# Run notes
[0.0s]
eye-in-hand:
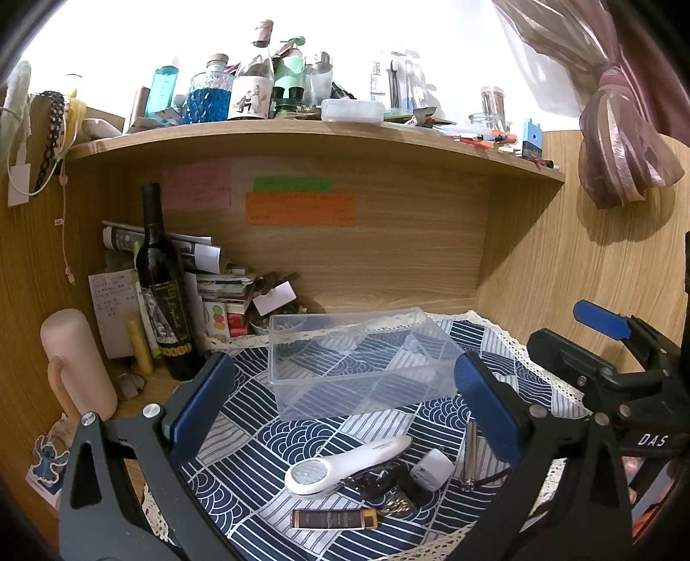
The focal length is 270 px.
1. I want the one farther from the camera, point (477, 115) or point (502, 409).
point (477, 115)
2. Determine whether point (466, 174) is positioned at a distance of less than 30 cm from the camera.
No
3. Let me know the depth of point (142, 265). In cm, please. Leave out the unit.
28
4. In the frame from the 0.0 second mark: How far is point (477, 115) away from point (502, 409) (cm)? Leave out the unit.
50
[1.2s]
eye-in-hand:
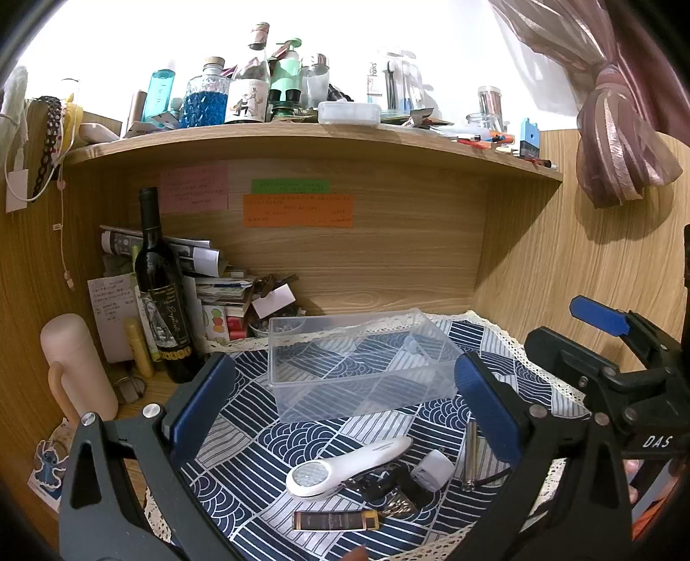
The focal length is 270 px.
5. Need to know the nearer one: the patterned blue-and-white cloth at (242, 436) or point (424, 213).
patterned blue-and-white cloth at (242, 436)
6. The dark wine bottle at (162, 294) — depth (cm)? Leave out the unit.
29
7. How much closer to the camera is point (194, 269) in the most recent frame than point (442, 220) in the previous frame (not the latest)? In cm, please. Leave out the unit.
17
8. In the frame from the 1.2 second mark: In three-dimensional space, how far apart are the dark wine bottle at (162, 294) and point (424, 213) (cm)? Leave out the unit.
49
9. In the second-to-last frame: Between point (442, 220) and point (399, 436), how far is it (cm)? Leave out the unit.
43
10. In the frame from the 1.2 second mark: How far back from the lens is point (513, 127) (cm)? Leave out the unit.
40
